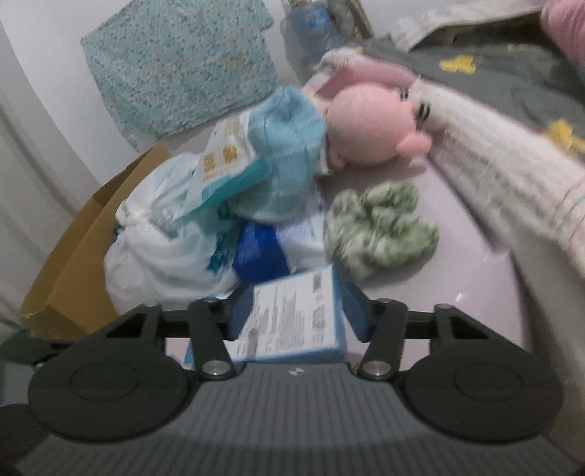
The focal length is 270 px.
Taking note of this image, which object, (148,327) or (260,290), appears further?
(260,290)

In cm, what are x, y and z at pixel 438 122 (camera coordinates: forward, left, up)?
(22.9, -14.0, 10.5)

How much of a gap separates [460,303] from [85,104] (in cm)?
233.5

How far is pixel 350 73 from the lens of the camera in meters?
0.25

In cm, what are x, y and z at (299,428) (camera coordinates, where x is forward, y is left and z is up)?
(4.0, -0.1, -3.6)

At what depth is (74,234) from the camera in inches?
18.71

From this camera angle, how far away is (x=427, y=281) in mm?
170

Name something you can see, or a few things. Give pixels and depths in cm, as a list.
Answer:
- blue box [293,318]: 18.0 cm
- cardboard box [73,264]: 24.8 cm

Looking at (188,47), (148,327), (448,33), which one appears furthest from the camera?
(188,47)

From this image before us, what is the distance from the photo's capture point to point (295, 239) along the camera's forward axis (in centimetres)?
21.4

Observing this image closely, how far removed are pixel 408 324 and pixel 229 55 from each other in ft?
6.52

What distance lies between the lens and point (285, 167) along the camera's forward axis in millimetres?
206

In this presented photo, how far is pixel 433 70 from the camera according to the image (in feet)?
1.06

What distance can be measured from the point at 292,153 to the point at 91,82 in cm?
235.8

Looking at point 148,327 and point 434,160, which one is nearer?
point 148,327

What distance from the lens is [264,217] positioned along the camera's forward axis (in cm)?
22.3

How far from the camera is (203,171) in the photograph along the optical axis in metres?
0.26

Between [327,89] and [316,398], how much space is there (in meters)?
0.30
